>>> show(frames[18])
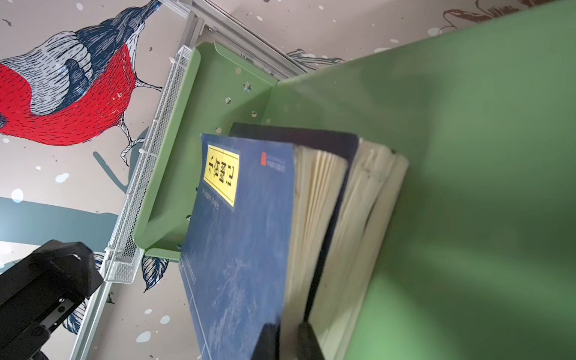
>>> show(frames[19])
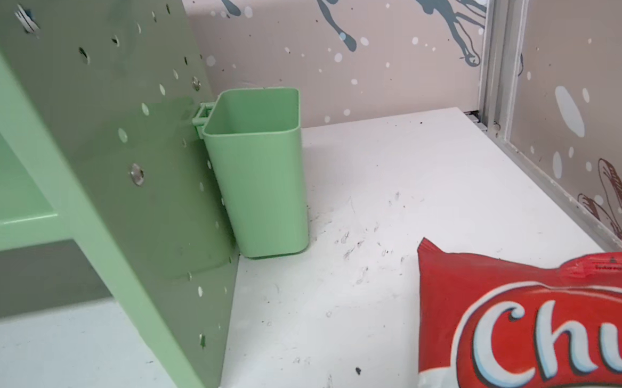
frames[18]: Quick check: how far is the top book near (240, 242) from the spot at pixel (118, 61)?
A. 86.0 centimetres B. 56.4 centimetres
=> B.
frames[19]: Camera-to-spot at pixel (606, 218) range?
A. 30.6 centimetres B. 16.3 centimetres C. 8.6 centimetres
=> A.
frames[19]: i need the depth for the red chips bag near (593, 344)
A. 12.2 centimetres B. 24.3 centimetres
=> A.
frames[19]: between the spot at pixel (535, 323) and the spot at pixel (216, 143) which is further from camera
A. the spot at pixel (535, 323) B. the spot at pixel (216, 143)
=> B.
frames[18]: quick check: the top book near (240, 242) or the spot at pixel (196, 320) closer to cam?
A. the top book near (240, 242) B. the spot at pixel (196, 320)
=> A.
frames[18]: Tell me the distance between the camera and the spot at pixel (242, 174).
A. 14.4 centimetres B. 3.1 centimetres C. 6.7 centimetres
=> A.
